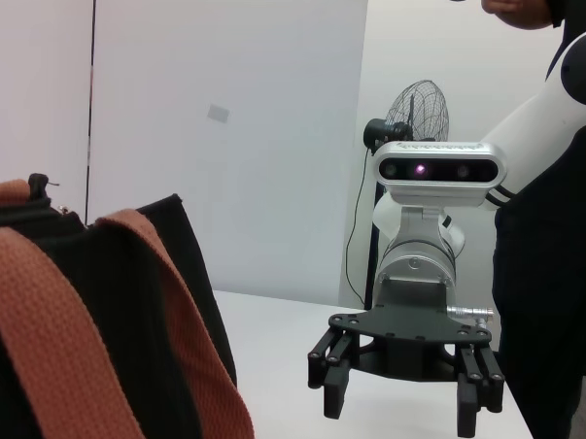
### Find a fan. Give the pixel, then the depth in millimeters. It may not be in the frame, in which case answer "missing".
(421, 116), 2547 mm

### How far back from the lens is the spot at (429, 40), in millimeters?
2490

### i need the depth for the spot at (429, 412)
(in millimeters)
586

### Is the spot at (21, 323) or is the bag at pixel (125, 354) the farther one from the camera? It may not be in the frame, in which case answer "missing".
bag at pixel (125, 354)

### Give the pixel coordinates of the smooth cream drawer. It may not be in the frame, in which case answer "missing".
missing

